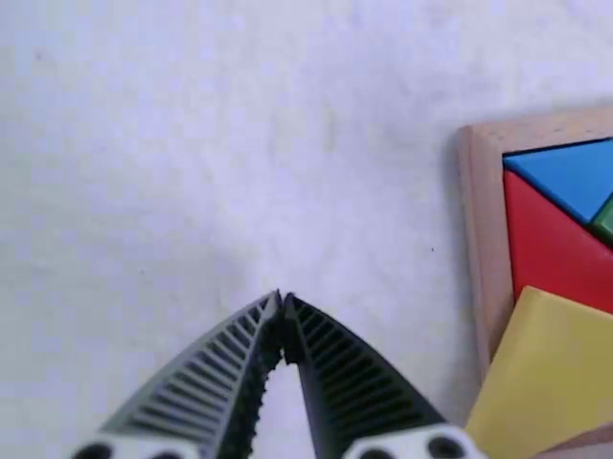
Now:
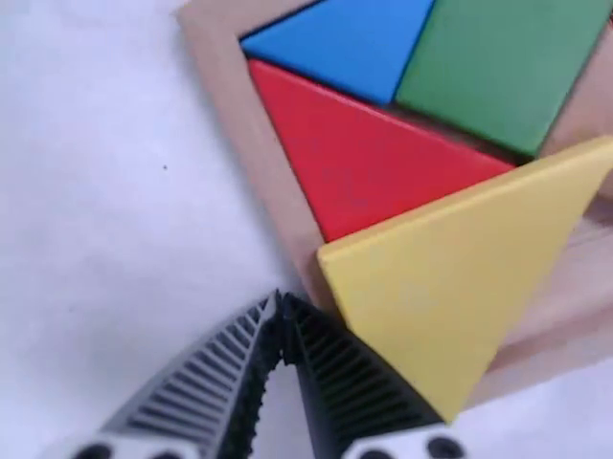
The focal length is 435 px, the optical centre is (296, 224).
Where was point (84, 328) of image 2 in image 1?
hidden
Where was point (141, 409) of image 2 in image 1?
on the gripper
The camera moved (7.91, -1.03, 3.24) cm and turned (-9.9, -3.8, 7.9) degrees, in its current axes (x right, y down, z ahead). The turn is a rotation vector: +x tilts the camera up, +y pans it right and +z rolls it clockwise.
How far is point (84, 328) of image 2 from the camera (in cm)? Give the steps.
Match in image 1: hidden, so can't triangulate
Depth by eye ≈ 10.9 cm
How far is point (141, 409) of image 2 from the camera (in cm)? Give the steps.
Match in image 1: it moves with the camera, so can't triangulate
Depth by eye ≈ 8.8 cm
